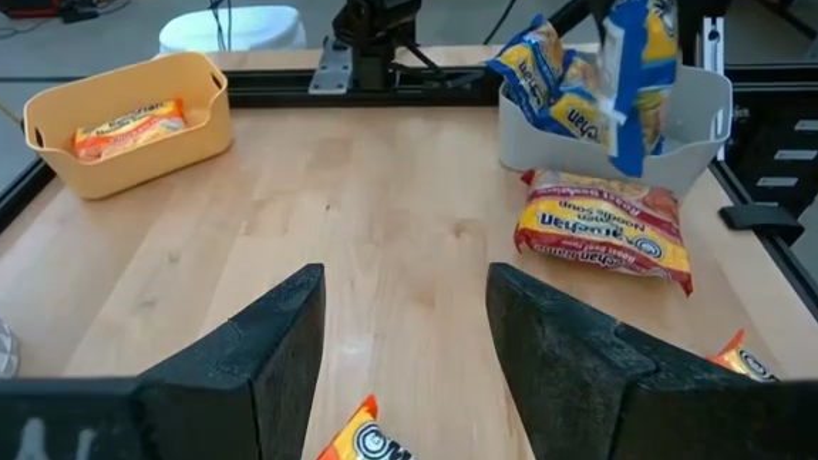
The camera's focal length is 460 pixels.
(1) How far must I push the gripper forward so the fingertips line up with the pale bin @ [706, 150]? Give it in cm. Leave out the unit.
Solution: 28.2
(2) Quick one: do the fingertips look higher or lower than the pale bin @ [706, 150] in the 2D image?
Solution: lower
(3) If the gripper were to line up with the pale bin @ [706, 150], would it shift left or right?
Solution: right
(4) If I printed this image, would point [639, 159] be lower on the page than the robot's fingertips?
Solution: no
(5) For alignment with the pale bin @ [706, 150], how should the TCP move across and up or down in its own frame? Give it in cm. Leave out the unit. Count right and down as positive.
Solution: 27.3, 2.7
